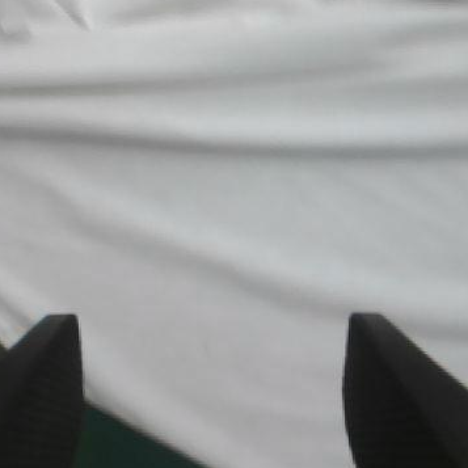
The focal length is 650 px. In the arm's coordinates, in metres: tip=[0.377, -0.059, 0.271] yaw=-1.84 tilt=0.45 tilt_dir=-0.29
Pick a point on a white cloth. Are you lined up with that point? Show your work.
White cloth: pixel (205, 130)
Spot straight below the gripper: (213, 291)
Error right in the picture: about -0.002 m
Error up in the picture: about 0.076 m
Picture right, in the arm's axes = (cos(yaw), sin(yaw)) = (cos(-1.84), sin(-1.84)) = (-0.266, -0.964)
Picture up, in the arm's axes = (-sin(yaw), cos(yaw)) = (0.964, -0.266)
Move = error right * picture right + error up * picture up = -0.002 * (-0.266, -0.964) + 0.076 * (0.964, -0.266) = (0.074, -0.018) m
New position = tip + move = (0.377, -0.059) + (0.074, -0.018) = (0.451, -0.077) m
Length of the move = sqrt(0.074^2 + (-0.018)^2) = 0.076 m
Lined up (within 0.02 m)? 0.076 >= 0.02, so no
